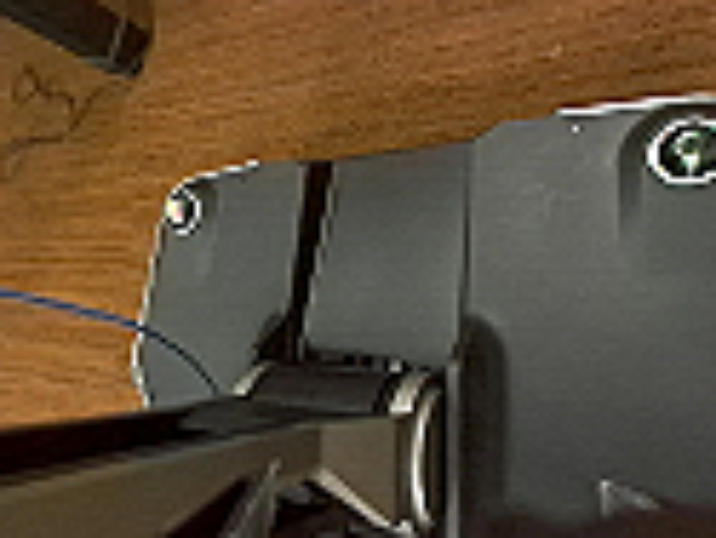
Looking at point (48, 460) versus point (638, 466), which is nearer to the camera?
point (48, 460)

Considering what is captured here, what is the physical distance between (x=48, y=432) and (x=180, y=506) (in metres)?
0.09

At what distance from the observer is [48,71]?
125.1cm

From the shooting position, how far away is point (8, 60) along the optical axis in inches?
51.44

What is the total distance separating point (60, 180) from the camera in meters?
1.16

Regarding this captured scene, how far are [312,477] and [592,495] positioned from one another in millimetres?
219

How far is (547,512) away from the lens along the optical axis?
38.4cm

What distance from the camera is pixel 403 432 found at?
36.6cm

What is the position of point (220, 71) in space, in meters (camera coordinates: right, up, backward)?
(-0.260, 0.375, -0.982)

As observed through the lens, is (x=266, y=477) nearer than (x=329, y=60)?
Yes

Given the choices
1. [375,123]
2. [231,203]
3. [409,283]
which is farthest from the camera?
[375,123]

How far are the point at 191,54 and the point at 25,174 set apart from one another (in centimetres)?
53.5

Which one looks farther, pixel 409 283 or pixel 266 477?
pixel 409 283

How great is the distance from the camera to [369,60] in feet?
2.74

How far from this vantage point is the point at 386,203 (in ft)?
1.91

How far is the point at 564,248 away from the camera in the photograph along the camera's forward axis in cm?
43.8

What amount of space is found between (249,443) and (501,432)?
0.24 m

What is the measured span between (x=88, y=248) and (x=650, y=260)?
1.05 metres

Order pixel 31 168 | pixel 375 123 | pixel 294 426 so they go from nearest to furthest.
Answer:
pixel 294 426
pixel 375 123
pixel 31 168

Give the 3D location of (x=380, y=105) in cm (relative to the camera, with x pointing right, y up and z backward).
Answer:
(3.6, 25.6, -81.0)

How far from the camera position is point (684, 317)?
0.39 meters

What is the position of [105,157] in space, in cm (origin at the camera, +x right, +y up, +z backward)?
(-53.4, 23.8, -110.0)

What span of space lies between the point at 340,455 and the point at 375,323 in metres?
0.23
